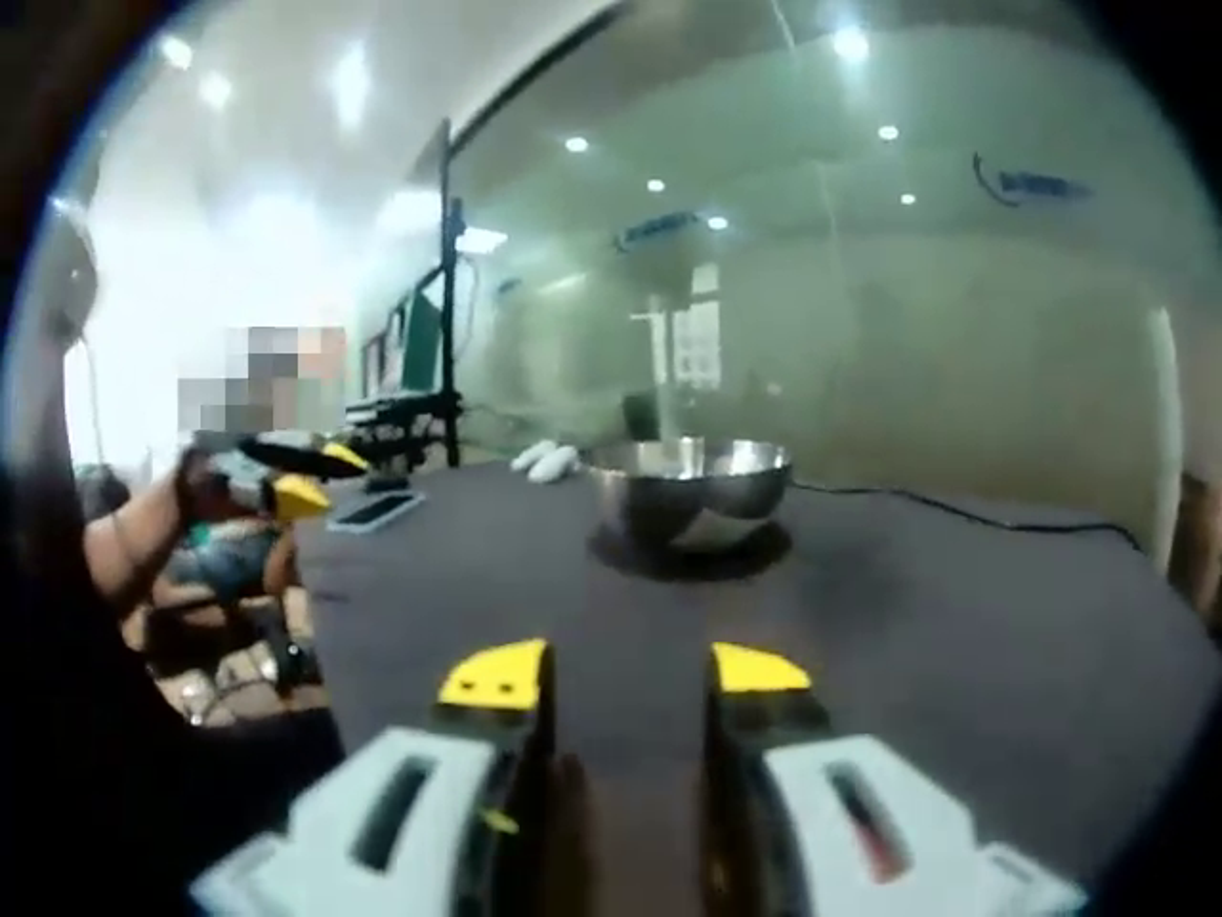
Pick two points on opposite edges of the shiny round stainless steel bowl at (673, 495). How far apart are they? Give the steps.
Physical size ≈ 14.8 cm
Edge pixels: (598, 495), (781, 495)
Apparent size = 781 − 598 = 183 px
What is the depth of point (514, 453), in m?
1.326
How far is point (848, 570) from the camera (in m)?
0.301
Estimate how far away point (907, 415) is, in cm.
51.3
